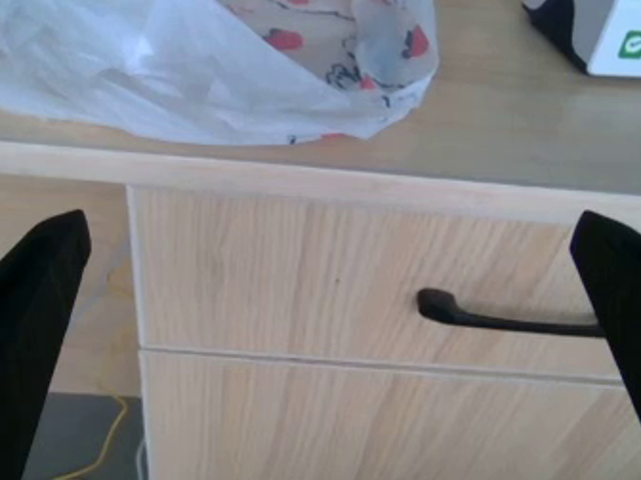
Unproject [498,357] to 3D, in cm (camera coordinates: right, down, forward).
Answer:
(11.3, 7.5, 40.7)

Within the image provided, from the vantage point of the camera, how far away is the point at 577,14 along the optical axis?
16.73 inches

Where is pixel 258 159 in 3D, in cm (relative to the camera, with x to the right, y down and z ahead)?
(-3.0, -3.8, 30.1)

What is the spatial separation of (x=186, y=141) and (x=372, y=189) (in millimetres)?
92

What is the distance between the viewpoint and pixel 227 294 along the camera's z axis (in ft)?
1.189

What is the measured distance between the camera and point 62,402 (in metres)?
1.174

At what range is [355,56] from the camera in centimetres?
37.6

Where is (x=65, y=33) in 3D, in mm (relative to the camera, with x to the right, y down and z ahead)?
(-94, -76, 228)

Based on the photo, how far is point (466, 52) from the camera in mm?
428

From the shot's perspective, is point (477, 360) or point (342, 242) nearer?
point (342, 242)

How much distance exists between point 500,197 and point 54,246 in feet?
0.812

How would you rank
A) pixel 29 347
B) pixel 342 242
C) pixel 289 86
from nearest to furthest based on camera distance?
pixel 29 347
pixel 289 86
pixel 342 242

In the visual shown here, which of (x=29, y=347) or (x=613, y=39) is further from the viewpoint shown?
(x=613, y=39)

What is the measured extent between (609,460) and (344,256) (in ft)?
0.997

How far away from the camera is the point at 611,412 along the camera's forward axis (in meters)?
0.450

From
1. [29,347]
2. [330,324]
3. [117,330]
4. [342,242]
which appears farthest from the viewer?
[117,330]

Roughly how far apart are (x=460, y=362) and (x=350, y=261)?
11.7cm

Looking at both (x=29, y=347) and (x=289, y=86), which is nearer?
(x=29, y=347)

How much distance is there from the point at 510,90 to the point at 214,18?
22.6 centimetres

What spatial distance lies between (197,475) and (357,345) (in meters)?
0.205

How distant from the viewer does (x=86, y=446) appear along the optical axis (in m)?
1.121

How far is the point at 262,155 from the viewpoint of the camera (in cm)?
30.3

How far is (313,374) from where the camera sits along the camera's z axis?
415 millimetres
